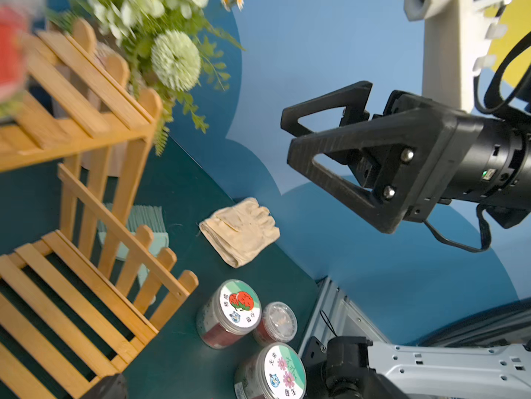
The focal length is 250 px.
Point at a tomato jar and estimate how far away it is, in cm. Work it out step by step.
Pixel: (230, 314)
Edge pixels: (203, 341), (253, 291)
Size in the image = sqrt((253 - 203)**2 + (341 - 291)**2) = 71 px
Actual size ~ 11.1 cm
Distance from the camera = focal length * actual size / size in the image = 250 * 11.1 / 71 = 39.1 cm
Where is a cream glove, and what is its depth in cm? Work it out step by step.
Pixel: (240, 229)
Edge pixels: (225, 208), (258, 252)
Size in the image = sqrt((258 - 225)**2 + (252 - 208)**2) = 55 px
Actual size ~ 12.9 cm
Distance from the camera = focal length * actual size / size in the image = 250 * 12.9 / 55 = 58.6 cm
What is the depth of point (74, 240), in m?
0.392
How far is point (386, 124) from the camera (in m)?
0.141
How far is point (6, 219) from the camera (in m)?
0.356
